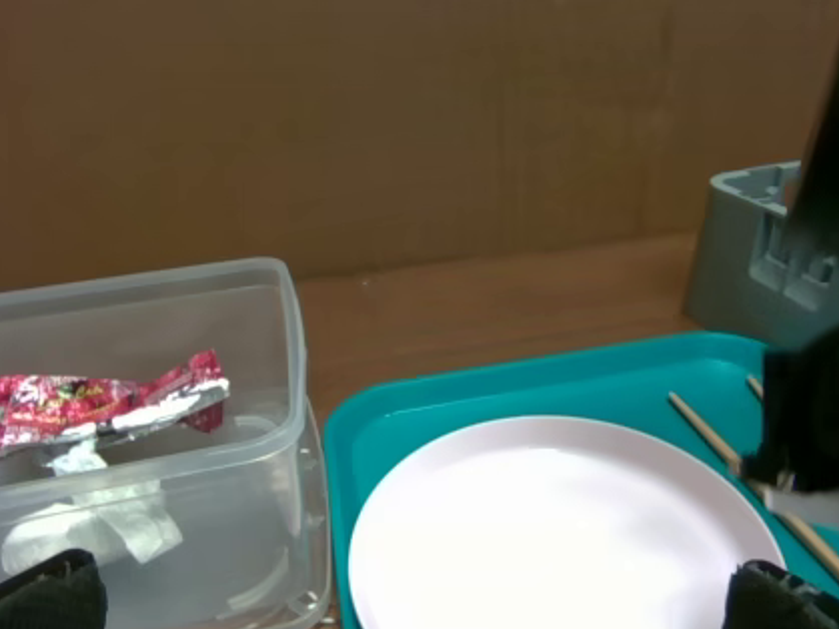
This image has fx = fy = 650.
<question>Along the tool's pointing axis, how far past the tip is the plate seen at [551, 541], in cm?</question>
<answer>17.0 cm</answer>
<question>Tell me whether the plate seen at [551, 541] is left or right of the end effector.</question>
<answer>right</answer>
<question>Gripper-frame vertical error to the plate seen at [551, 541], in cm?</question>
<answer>14.4 cm down</answer>
